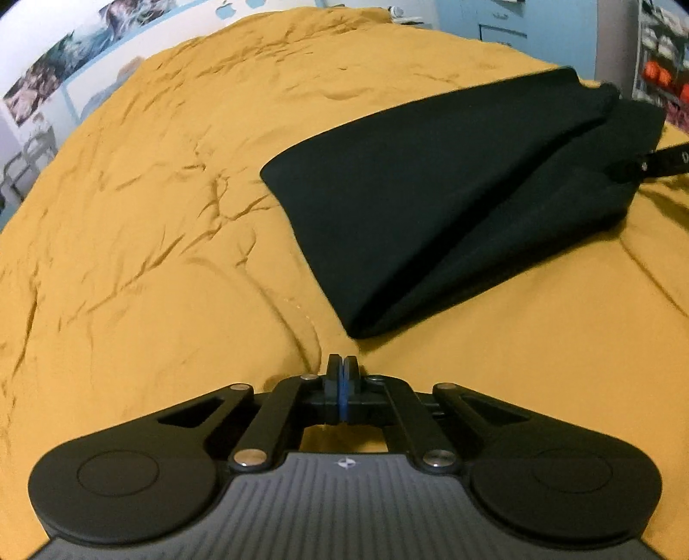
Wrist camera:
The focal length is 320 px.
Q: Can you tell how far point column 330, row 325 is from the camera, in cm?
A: 17.7 cm from the camera.
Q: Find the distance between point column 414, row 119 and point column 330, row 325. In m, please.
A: Roughly 0.233 m in a straight line.
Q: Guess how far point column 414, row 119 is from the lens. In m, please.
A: That's 0.285 m.
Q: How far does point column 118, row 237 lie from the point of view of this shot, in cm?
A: Roughly 31.8 cm.
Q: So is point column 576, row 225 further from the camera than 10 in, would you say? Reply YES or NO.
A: NO
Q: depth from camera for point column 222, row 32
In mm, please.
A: Somewhere near 1003 mm.
